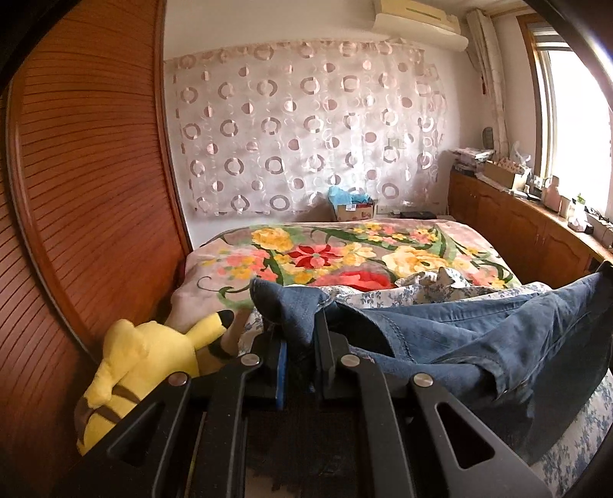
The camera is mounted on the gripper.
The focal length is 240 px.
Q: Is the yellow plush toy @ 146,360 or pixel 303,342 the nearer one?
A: pixel 303,342
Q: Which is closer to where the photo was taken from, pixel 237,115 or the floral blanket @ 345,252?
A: the floral blanket @ 345,252
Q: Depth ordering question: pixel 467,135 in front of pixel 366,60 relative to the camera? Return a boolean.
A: false
